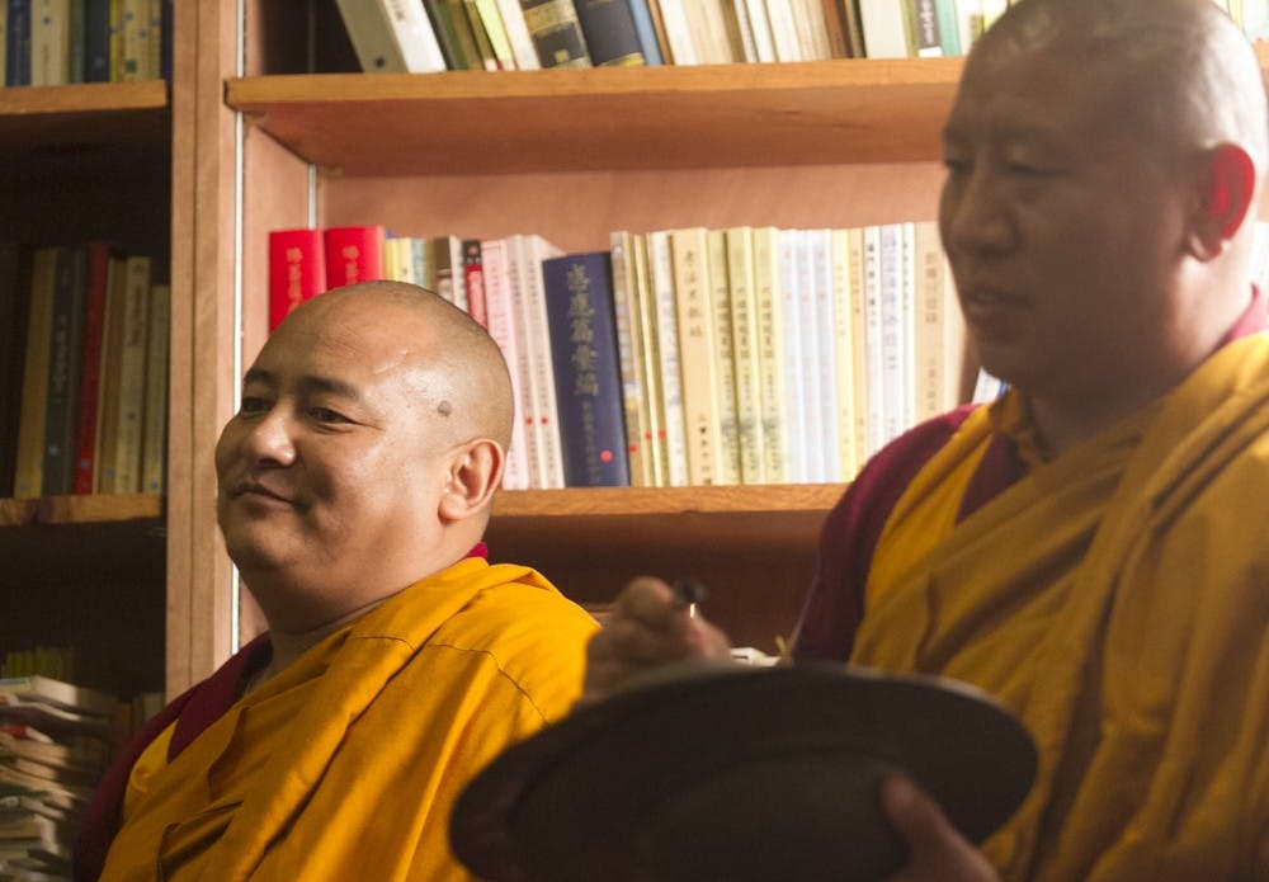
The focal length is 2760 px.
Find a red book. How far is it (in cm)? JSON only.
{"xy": [92, 364], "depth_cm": 240.3}
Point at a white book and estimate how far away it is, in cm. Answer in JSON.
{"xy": [668, 354], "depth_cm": 226.4}
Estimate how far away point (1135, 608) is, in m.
1.378
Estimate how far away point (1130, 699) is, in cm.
137.3
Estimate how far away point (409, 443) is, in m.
2.145
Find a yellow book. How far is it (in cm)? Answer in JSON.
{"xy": [770, 354], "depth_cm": 223.2}
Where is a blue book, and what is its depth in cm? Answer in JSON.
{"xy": [585, 368], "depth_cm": 229.7}
